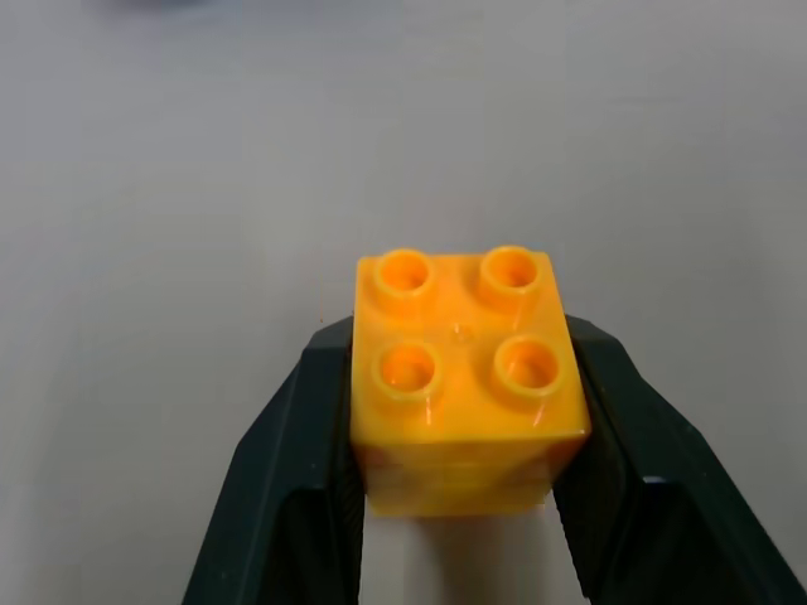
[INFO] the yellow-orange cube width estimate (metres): 0.032
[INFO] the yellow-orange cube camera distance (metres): 0.067
